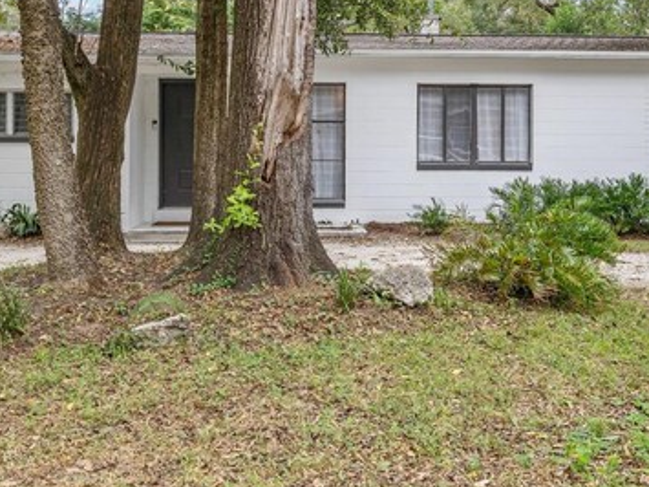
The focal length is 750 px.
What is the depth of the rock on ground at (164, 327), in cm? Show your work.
Endpoints: (132, 337), (191, 322)
True size ≈ 33.6 cm
Apparent size = √((191 - 132)² + (337 - 322)²) = 61 px
Distance from the camera = focal length × true size / apparent size = 750 × 33.6 / 61 = 413.1 cm
